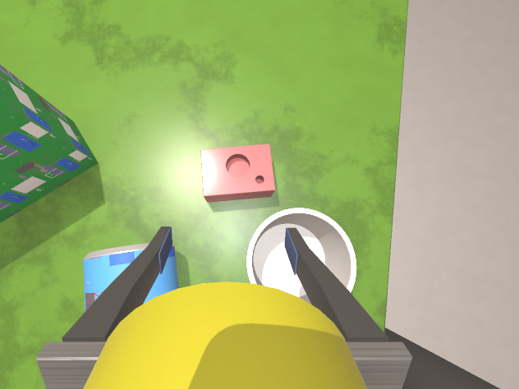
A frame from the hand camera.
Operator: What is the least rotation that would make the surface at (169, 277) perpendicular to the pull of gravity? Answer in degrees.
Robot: 70°
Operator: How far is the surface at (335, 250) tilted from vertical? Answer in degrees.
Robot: 5°
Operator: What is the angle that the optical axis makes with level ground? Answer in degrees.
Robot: 78°
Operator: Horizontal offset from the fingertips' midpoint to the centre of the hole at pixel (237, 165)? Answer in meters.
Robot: 0.071 m
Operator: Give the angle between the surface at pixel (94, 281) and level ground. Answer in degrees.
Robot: 28°
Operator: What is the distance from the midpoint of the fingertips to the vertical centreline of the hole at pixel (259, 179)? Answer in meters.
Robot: 0.062 m
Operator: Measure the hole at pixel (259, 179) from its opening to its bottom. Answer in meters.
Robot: 0.014 m
